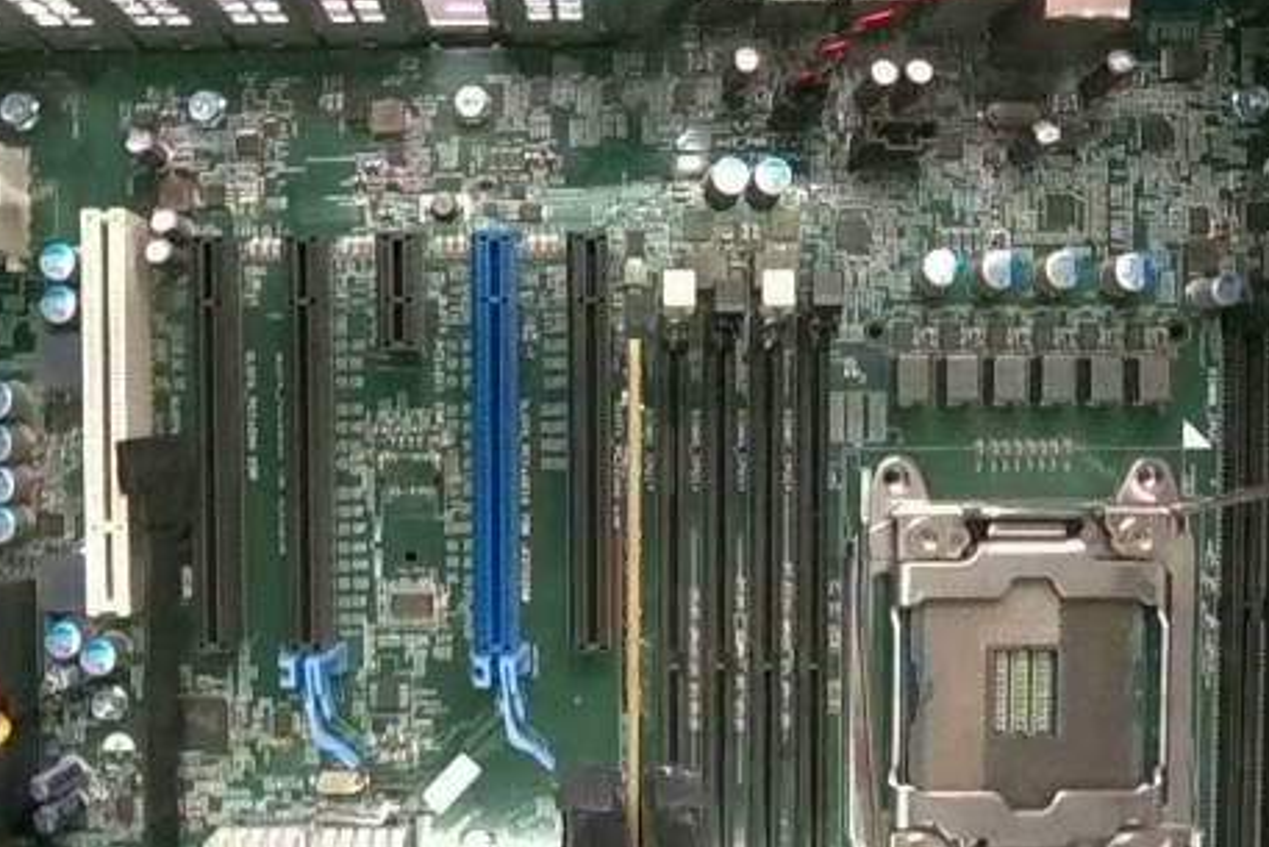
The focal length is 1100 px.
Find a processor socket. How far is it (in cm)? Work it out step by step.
Location: (1026, 631)
Endpoints: (851, 687), (1192, 687)
Apparent size = 1192 - 851 = 341 px
True size ≈ 7.6 cm
Distance from the camera = focal length · true size / apparent size = 1100 · 7.6 / 341 = 24.5 cm
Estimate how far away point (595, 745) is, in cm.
24.6
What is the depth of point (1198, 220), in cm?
24.1
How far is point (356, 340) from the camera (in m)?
0.245
